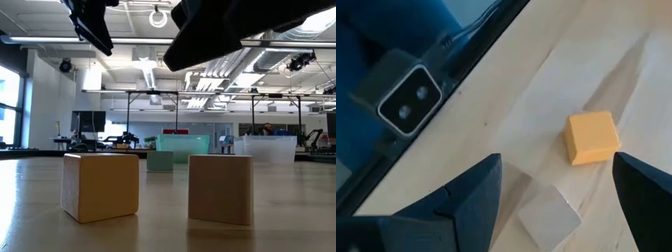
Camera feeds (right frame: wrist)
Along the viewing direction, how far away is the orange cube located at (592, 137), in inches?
About 7 in from the camera.

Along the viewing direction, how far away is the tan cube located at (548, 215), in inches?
About 6 in from the camera.

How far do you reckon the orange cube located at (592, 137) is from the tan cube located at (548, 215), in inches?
It's about 2 in.

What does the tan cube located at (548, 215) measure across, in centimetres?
Maybe 3 cm.

